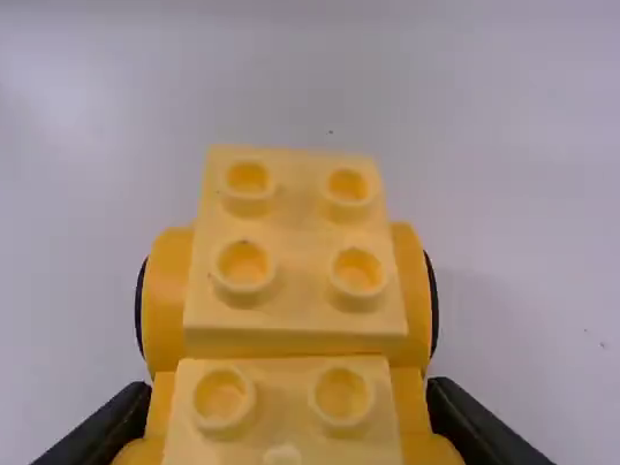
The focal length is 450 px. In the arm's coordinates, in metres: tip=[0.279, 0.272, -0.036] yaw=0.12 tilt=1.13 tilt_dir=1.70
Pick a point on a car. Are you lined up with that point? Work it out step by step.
Car: at (296, 254)
Going straight down, the gripper lands at: (293, 406)
Offset right in the picture: about 0.001 m
Offset up in the picture: about 0.013 m
Picture right, in the arm's axes = (cos(yaw), sin(yaw)) = (cos(0.12), sin(0.12)) = (0.993, 0.120)
Picture up, in the arm's axes = (-sin(yaw), cos(yaw)) = (-0.120, 0.993)
Move = offset right * picture right + offset up * picture up = 0.001 * (0.993, 0.120) + 0.013 * (-0.120, 0.993) = (-0.001, 0.013) m
New position = tip + move = (0.279, 0.272) + (-0.001, 0.013) = (0.278, 0.285) m
Distance to move = sqrt((-0.001)^2 + 0.013^2) = 0.013 m
Lined up (within 0.02 m)? 0.013 < 0.02, so yes
